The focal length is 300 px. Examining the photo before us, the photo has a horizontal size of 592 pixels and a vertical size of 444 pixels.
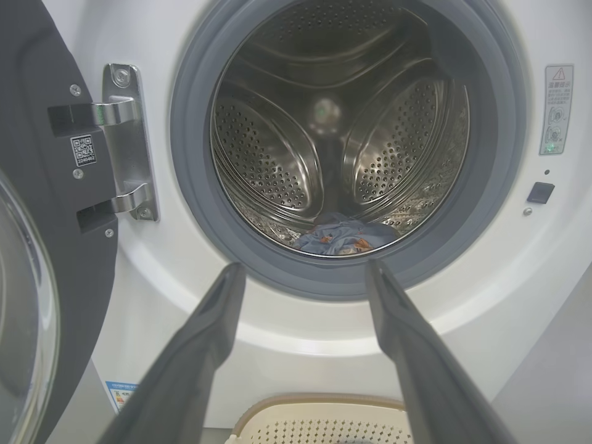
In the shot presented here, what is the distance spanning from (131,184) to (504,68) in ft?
1.136

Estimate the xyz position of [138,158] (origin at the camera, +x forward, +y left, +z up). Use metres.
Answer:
(0.282, 0.143, 0.058)

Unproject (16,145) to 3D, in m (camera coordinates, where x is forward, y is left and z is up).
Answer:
(0.181, 0.165, 0.045)

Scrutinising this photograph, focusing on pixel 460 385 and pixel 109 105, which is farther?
pixel 109 105

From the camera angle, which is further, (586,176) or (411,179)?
(411,179)

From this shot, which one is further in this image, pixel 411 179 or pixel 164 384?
pixel 411 179

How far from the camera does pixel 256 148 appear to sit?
65.9cm

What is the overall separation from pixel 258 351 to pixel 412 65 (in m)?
0.559

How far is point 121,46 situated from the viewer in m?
0.246

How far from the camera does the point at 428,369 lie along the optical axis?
0.062 meters

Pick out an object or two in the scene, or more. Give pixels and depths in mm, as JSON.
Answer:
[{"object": "steel drum", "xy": [338, 123], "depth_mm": 613}, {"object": "grey gasket", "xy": [206, 197], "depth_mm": 304}, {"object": "metal hinge", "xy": [125, 142], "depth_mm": 272}, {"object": "basket", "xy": [319, 411], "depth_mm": 414}]

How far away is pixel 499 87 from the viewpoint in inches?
9.91

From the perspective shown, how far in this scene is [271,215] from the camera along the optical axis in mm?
702

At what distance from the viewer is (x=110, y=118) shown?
0.793 ft

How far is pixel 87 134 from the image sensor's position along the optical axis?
0.730 ft

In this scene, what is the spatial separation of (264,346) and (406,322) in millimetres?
335

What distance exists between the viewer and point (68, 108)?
21.0cm

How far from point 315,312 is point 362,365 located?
103mm
